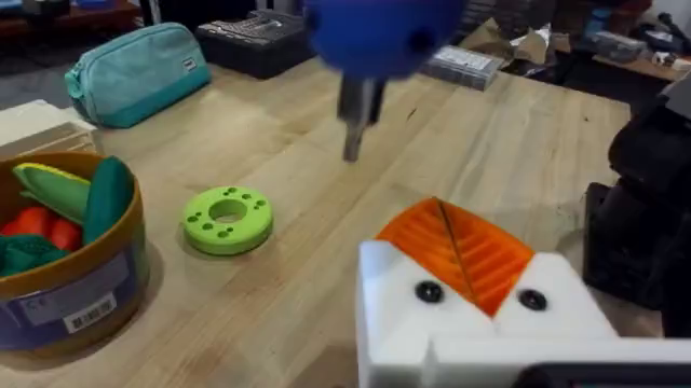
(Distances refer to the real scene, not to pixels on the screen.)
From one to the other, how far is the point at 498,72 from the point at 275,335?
782mm

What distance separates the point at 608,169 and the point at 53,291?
660mm

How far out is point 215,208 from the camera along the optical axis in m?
0.405

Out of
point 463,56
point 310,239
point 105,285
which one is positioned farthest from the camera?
point 463,56

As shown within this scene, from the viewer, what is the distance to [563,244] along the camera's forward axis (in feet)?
1.421

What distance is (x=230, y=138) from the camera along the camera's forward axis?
1.785 ft

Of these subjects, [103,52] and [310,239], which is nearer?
[310,239]

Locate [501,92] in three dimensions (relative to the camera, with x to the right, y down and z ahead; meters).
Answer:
(0.315, -0.210, 0.780)

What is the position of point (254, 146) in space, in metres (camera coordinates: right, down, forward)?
(-0.120, -0.071, 0.535)

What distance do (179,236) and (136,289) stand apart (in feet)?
0.307

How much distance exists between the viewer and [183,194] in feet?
1.444

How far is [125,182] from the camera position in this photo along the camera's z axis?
0.939ft

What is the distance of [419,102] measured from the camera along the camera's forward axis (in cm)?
70.0

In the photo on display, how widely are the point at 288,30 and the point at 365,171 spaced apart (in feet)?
1.324

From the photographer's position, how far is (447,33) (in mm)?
81

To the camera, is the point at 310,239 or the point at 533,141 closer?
the point at 310,239

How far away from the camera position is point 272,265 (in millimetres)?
370

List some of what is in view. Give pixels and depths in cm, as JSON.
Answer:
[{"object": "bucket", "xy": [77, 296], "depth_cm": 25.0}]
